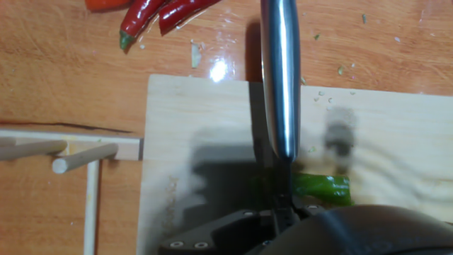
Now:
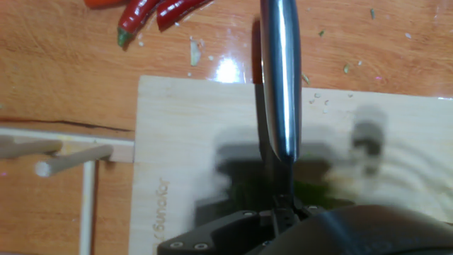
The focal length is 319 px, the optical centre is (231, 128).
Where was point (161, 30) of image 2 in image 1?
[163, 34]
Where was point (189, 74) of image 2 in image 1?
[190, 75]
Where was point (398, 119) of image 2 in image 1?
[390, 117]
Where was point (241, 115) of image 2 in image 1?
[242, 115]
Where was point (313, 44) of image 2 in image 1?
[309, 48]
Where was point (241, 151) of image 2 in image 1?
[242, 151]
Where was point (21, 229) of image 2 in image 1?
[18, 234]
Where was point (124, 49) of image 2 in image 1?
[126, 51]
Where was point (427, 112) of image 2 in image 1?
[416, 111]
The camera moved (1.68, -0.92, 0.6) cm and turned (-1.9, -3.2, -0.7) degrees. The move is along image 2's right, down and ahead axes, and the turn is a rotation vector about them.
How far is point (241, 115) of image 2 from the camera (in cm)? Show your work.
Same point in image 1: (242, 115)
Lens distortion: small
With the camera's turn undone = (242, 115) rotated by (1.9, 3.2, 0.7) degrees = (260, 105)
Disparity in x = 260 - 241 = 19 px
Pixels from centre = 260 - 231 = 29 px
Depth = (focal length * move right - pixels from centre * move ahead) / disparity = (319 * 1.68 - 29 * 0.6) / 19 = (535.92 - 17.4) / 19 = 518.52 / 19 = 27.3 cm
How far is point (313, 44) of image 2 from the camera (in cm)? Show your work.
Same point in image 1: (309, 48)
Lens distortion: small
With the camera's turn undone = (309, 48) rotated by (1.9, 3.2, 0.7) degrees = (330, 36)
Disparity in x = 330 - 313 = 17 px
Pixels from centre = 330 - 231 = 99 px
Depth = (focal length * move right - pixels from centre * move ahead) / disparity = (319 * 1.68 - 99 * 0.6) / 17 = (535.92 - 59.4) / 17 = 476.52 / 17 = 28.0 cm
